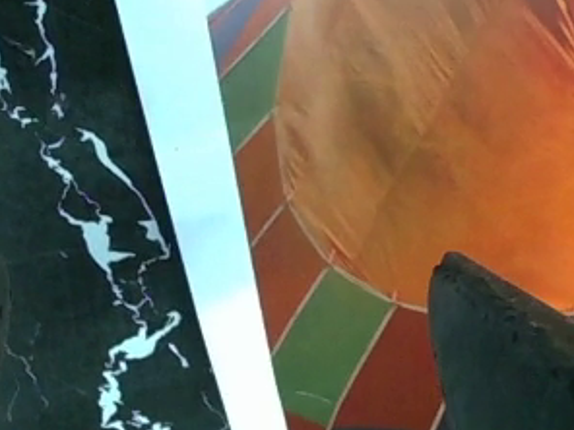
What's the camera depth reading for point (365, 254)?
roughly 21.6 cm
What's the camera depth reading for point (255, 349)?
roughly 22.9 cm
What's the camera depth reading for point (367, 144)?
roughly 19.4 cm
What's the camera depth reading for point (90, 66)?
roughly 16.6 cm
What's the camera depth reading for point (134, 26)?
roughly 16.2 cm
